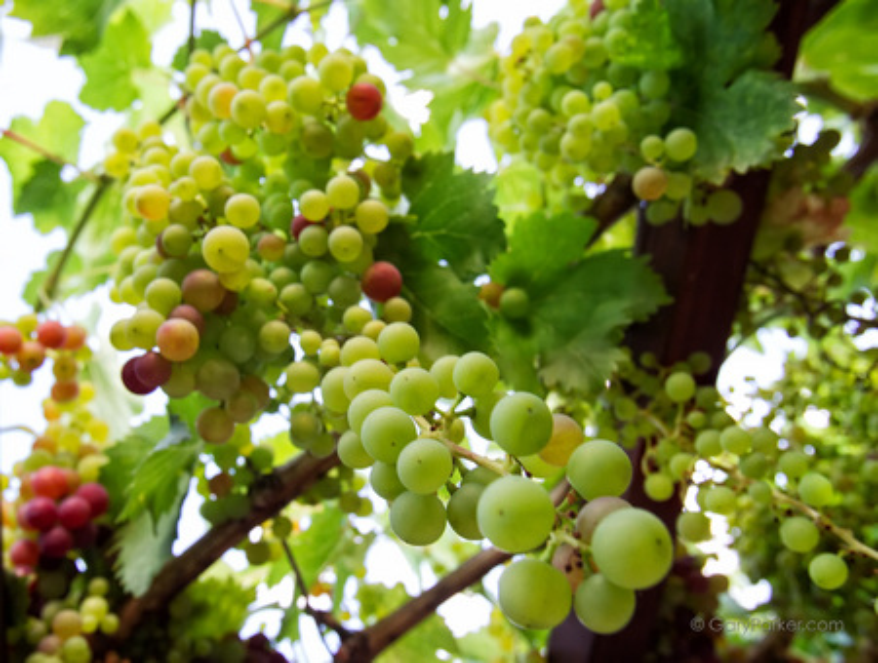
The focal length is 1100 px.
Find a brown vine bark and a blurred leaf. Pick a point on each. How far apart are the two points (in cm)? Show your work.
Brown vine bark: at (223, 539), depth ≈ 44.5 cm
Blurred leaf: at (116, 63), depth ≈ 53.5 cm
Difference across the image ≈ 22.5 cm
Depth difference = 53.5 − 44.5 = 9.0 cm
Distance = √(difference across the image² + depth difference²) = √(22.5² + 9.0²) = 24.2 cm
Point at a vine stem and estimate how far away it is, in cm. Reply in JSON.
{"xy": [71, 246], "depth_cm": 54.6}
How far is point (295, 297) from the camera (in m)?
0.373
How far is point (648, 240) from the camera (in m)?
0.476
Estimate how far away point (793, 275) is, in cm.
49.4
